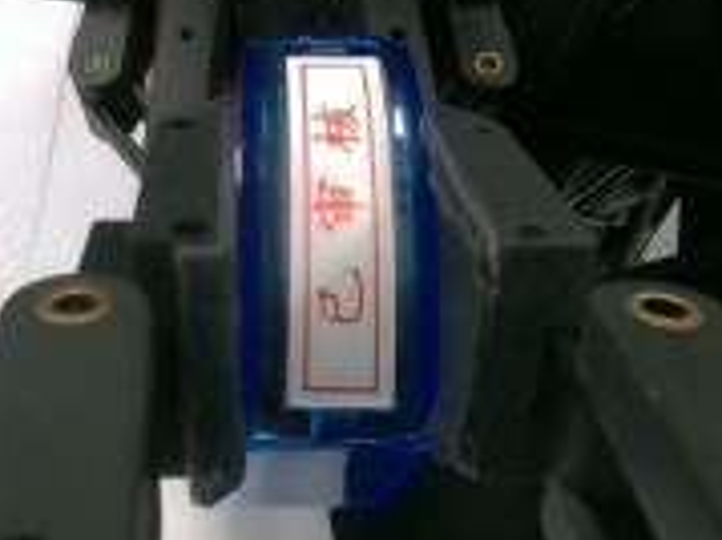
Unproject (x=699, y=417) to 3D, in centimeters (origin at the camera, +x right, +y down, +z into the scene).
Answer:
(2.5, 1.1, 6.8)

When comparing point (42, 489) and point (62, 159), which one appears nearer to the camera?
point (42, 489)

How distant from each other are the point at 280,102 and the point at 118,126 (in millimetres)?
67

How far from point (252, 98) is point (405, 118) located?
19 mm

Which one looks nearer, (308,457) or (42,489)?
(42,489)

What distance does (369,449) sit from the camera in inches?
4.00

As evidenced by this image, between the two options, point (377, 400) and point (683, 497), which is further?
point (377, 400)

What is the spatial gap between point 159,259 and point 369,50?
44 mm

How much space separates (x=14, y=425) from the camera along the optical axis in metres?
0.062

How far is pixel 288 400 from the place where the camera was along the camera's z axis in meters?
0.098

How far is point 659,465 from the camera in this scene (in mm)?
68

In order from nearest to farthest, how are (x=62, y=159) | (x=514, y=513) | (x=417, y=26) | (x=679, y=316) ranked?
(x=679, y=316) → (x=417, y=26) → (x=514, y=513) → (x=62, y=159)

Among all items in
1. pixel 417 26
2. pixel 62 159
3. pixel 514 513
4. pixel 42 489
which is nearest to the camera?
pixel 42 489

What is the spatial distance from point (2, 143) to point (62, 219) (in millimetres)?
59

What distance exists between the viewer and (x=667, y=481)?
6.6 cm

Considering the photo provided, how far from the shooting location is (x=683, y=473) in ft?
0.209

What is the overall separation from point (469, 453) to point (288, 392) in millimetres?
21

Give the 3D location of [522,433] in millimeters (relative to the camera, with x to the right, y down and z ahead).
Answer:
(17, 17, 95)

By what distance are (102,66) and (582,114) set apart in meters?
0.280

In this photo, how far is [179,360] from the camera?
3.38 inches

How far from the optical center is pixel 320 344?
3.85 inches

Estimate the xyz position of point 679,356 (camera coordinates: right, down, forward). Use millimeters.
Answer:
(26, 7, 75)

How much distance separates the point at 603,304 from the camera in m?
0.083
